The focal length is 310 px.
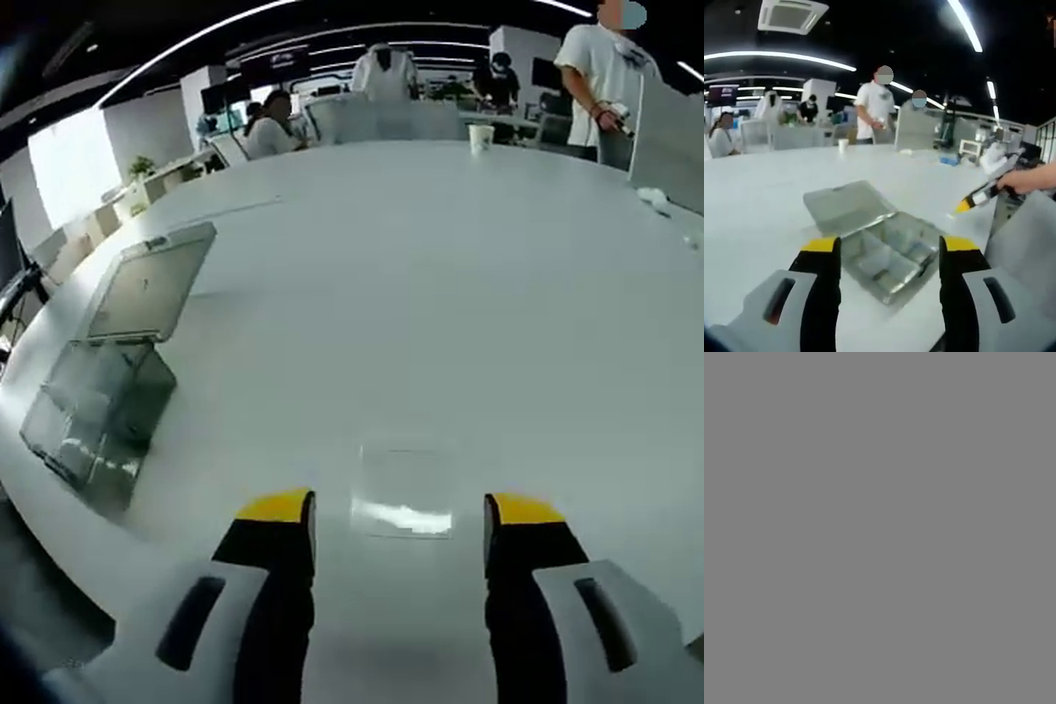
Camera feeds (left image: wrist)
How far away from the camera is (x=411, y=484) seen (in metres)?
0.141

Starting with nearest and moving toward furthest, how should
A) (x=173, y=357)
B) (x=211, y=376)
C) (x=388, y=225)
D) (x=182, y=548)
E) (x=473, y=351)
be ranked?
1. (x=182, y=548)
2. (x=473, y=351)
3. (x=211, y=376)
4. (x=173, y=357)
5. (x=388, y=225)

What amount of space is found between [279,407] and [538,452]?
0.502ft

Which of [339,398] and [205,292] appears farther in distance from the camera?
[205,292]

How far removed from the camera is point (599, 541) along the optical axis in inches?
3.68

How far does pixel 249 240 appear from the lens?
0.378m

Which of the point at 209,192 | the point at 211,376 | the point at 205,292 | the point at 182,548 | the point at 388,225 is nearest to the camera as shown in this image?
the point at 182,548

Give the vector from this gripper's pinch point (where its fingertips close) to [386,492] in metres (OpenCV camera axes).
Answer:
(-0.011, 0.011, 0.016)

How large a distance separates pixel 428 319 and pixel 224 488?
0.179 m

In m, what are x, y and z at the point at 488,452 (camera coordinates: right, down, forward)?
(0.071, 0.053, 0.144)

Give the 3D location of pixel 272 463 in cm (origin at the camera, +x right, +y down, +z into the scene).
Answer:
(-4.6, 6.1, 16.2)

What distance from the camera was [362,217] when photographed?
37.2cm

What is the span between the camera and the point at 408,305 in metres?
0.234

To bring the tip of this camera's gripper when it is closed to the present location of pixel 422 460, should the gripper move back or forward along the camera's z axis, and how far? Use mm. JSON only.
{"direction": "forward", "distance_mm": 24}

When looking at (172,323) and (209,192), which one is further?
(209,192)

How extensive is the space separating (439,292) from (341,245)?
134 mm

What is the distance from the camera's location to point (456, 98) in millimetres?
2150

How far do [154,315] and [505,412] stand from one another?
26.1cm

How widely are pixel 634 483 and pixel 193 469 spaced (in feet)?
0.852

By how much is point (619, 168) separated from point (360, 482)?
135.6 centimetres

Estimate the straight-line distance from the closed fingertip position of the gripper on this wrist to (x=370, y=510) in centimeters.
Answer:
2.9

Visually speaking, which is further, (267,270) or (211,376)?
(267,270)

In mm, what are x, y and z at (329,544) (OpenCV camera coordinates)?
(-13, 91, 126)

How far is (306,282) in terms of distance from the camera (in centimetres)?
27.9

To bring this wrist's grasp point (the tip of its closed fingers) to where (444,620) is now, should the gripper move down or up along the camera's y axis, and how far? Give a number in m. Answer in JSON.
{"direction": "down", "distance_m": 0.059}

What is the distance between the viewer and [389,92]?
5.263 ft

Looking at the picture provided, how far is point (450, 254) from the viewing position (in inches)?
11.06
